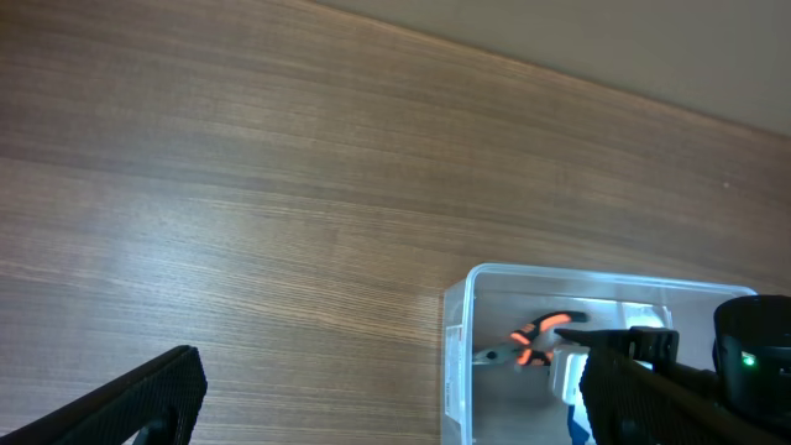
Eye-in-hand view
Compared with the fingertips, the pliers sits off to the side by 12.4 centimetres right.
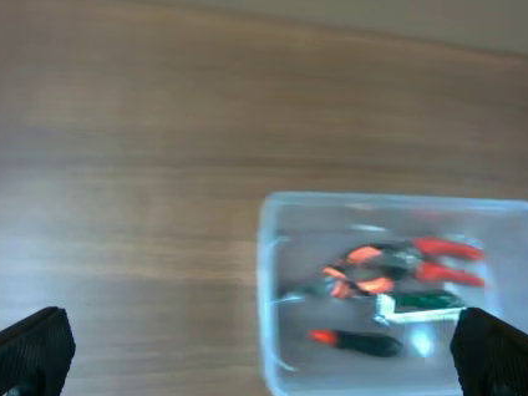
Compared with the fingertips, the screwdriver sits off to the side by 11.6 centimetres right.
